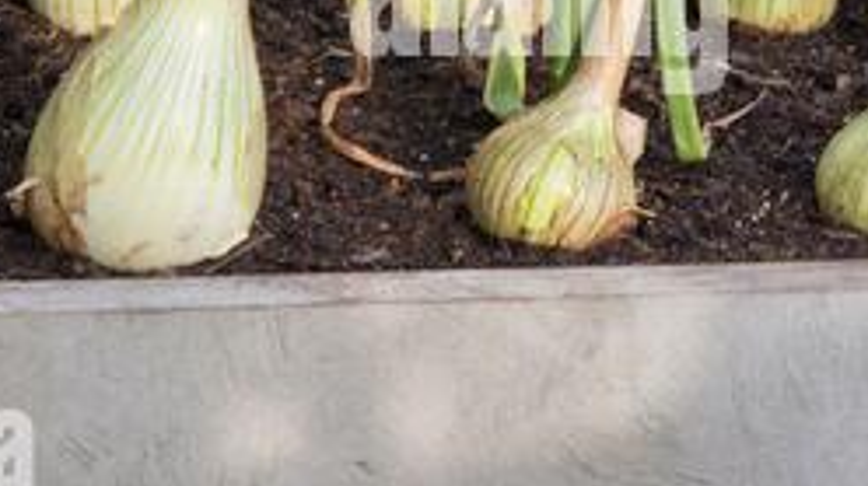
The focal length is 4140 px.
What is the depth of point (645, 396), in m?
2.49
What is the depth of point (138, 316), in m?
2.44
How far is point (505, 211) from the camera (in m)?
2.62
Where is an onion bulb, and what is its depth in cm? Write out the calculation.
Location: (561, 173)
Opposite edges: (474, 215), (642, 131)
Apparent span = sqrt((642 - 474)^2 + (215 - 131)^2) = 188 px
Physical span: about 11.9 cm
Distance = focal length * physical span / apparent span = 4140 * 11.9 / 188 = 262.1 cm
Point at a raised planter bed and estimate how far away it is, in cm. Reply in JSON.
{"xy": [568, 354], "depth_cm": 247.7}
